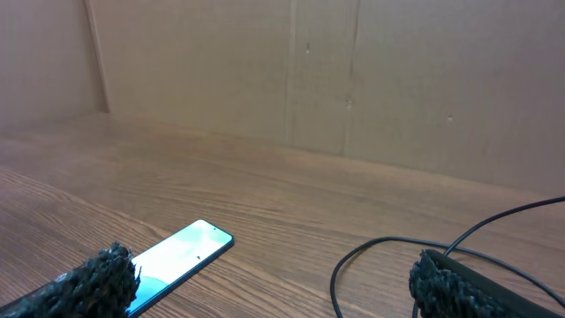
Compute the distance from the fingertips to the phone seen at (185, 252). Roughly is fine. Reply in plain English.

The fingertips are 30 cm from the phone seen at (185, 252).

